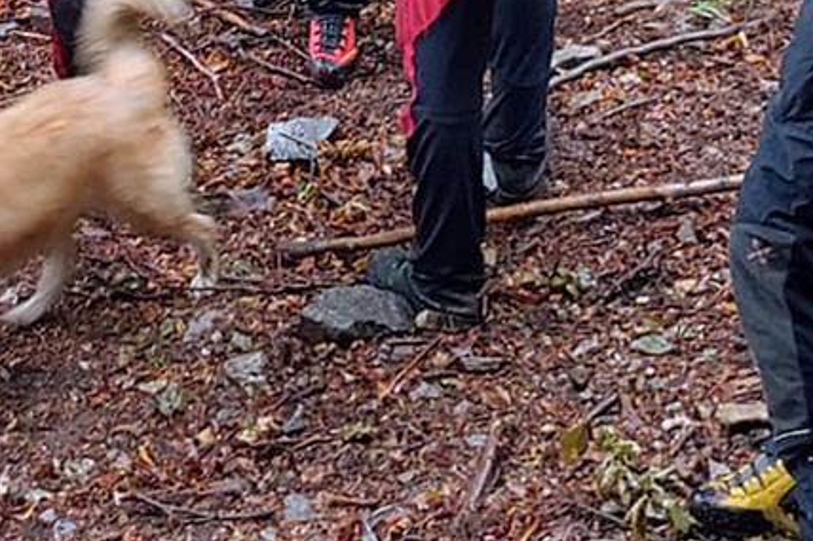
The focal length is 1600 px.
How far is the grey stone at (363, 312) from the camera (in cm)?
524.6
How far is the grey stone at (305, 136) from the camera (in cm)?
644.1
